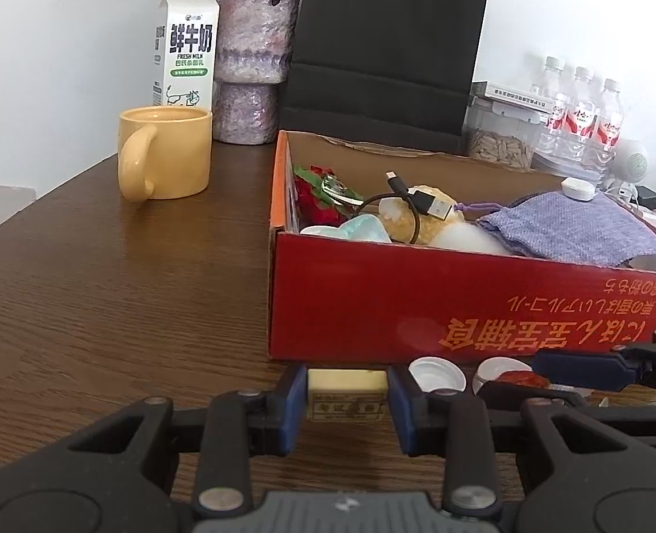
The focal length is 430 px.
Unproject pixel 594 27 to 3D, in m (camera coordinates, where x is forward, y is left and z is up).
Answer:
(0.569, -0.469, 0.428)

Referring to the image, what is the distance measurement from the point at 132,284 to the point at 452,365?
0.200 m

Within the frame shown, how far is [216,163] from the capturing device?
1.665 ft

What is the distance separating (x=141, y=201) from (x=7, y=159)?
669 millimetres

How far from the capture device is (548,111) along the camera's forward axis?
48.9 cm

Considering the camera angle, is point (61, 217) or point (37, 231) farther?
point (61, 217)

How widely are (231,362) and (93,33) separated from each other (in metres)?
0.738

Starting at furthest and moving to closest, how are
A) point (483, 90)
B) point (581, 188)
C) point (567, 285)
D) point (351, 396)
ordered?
point (483, 90)
point (581, 188)
point (567, 285)
point (351, 396)

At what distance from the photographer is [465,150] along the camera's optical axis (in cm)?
61.1

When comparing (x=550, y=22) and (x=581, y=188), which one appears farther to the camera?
(x=550, y=22)

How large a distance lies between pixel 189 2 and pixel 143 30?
218 mm

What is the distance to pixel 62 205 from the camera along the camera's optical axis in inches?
13.90

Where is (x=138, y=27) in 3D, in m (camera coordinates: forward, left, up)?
(0.619, 0.337, 0.418)

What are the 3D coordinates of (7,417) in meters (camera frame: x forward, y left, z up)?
(0.147, 0.148, -0.068)

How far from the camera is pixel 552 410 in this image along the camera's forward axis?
86mm

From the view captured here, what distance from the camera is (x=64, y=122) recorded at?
70.1cm

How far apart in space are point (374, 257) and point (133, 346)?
0.436ft

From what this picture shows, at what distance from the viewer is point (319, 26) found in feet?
1.729

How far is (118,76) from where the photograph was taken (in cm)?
66.0

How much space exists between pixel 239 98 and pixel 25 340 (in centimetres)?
48.0

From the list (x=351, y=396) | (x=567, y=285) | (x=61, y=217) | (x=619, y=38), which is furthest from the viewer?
(x=619, y=38)

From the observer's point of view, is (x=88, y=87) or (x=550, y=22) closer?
(x=550, y=22)

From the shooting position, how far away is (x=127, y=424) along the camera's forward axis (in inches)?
3.30
